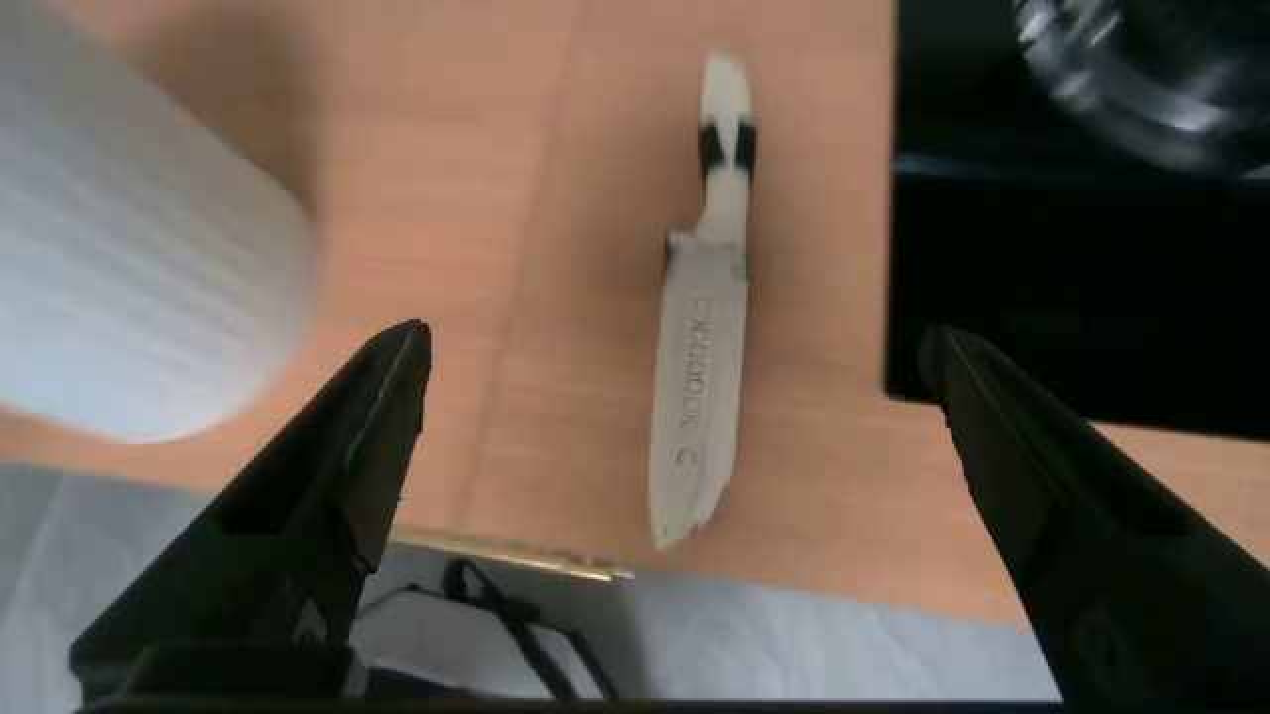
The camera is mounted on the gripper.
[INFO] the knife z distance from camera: 12 in
